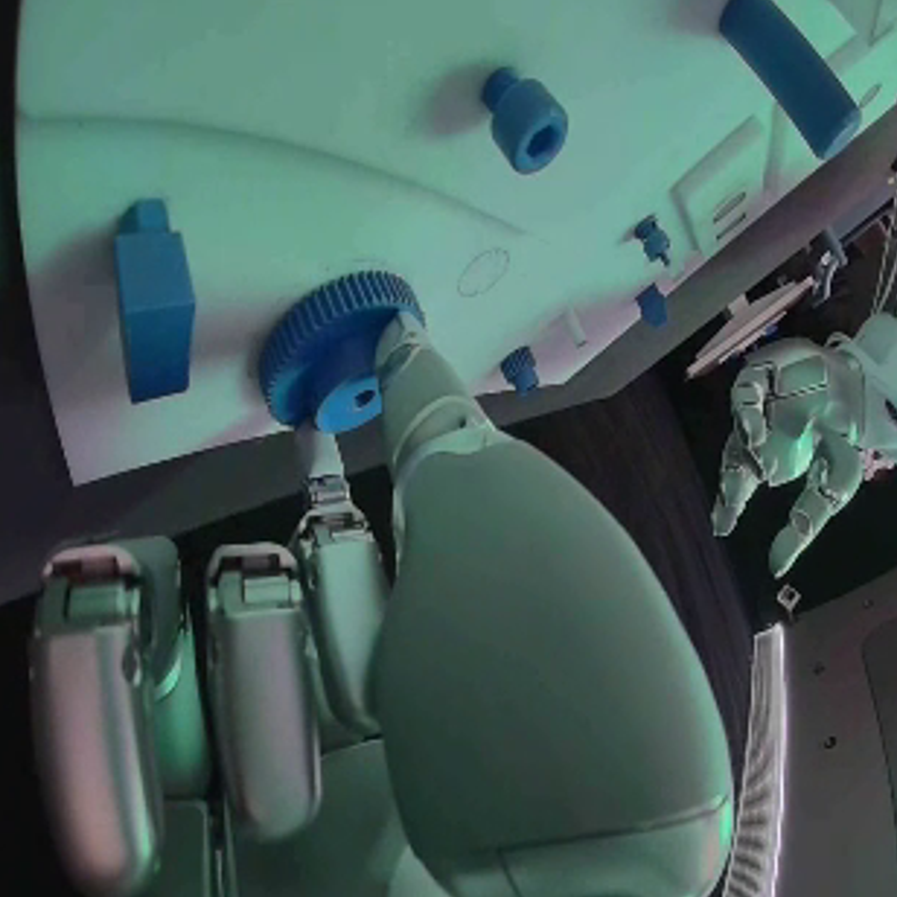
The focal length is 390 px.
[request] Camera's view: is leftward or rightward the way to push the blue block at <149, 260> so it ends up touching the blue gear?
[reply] Rightward
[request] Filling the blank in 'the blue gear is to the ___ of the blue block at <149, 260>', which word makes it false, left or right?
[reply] Left
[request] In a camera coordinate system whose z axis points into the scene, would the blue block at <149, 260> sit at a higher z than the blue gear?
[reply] No
